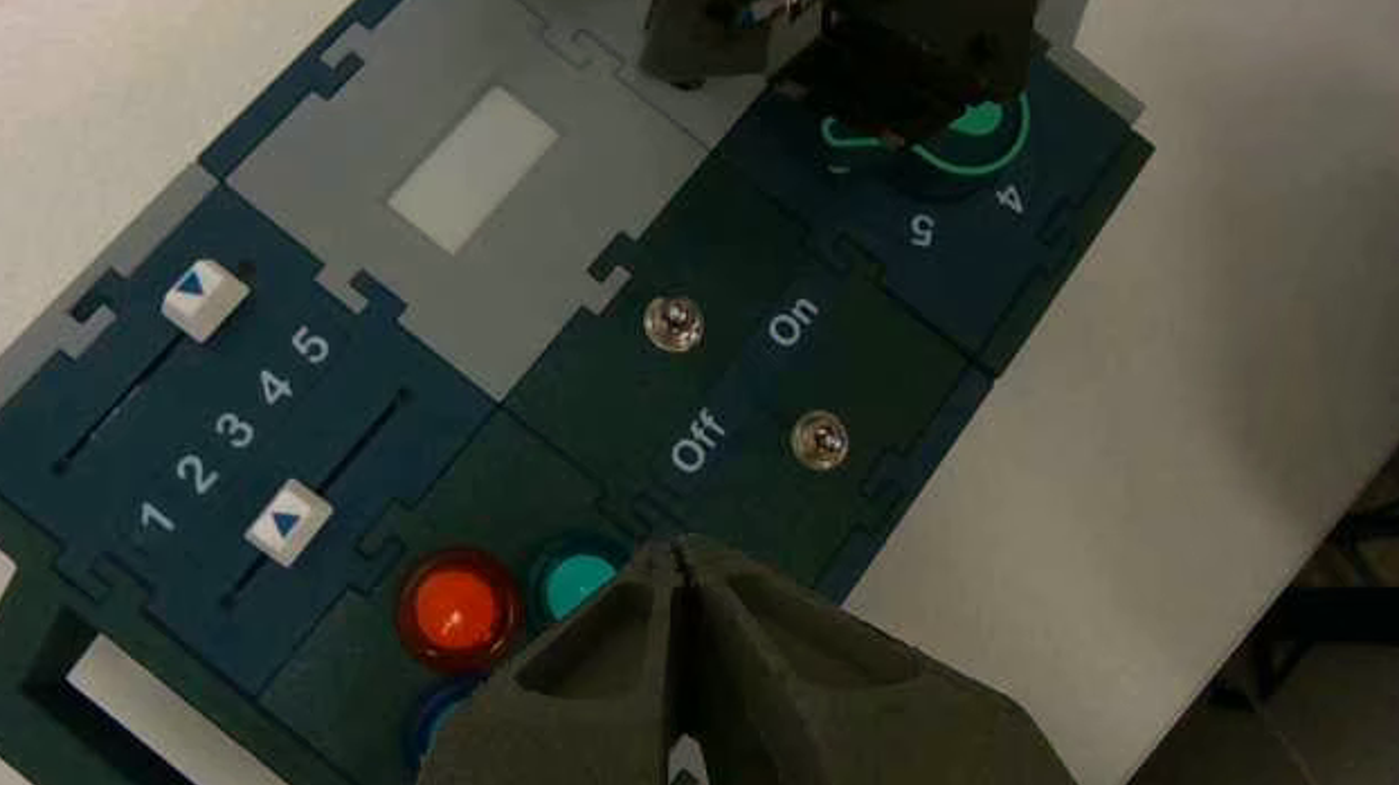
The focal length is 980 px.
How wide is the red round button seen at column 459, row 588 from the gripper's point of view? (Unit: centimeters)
3.1cm
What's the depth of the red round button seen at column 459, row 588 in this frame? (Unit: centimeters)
25.2cm
